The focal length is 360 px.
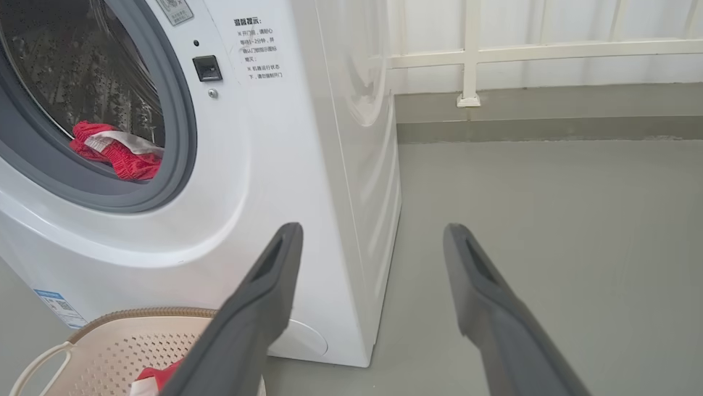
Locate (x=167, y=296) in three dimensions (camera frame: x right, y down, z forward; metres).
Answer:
(-0.253, 0.134, 0.495)

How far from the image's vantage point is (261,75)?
266mm

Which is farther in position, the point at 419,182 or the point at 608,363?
the point at 419,182

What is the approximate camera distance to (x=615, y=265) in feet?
1.907

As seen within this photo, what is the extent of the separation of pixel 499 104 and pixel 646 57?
1.384 feet

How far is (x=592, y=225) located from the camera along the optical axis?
0.662 meters

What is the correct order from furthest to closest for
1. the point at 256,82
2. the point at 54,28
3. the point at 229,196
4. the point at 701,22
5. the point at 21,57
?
the point at 701,22 > the point at 54,28 > the point at 21,57 > the point at 229,196 > the point at 256,82

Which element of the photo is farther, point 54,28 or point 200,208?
point 54,28

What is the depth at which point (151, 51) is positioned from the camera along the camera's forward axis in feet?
0.952

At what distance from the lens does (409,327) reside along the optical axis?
0.557 metres

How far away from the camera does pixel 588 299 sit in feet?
1.777

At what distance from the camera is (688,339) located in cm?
46.6

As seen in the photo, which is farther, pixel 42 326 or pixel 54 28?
pixel 42 326

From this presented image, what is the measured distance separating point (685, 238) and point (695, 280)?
10.0 centimetres

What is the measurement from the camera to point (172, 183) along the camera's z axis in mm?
382

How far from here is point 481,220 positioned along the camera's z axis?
723 millimetres

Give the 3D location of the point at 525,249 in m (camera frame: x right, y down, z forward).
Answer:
(0.318, 0.093, 0.643)

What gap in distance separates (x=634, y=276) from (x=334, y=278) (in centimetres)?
50.6

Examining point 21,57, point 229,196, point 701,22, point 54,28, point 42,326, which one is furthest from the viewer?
point 701,22

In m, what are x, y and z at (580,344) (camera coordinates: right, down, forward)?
(0.318, 0.204, 0.489)

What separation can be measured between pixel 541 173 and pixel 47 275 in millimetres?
958

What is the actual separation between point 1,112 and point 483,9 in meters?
0.967

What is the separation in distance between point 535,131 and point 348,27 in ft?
2.426
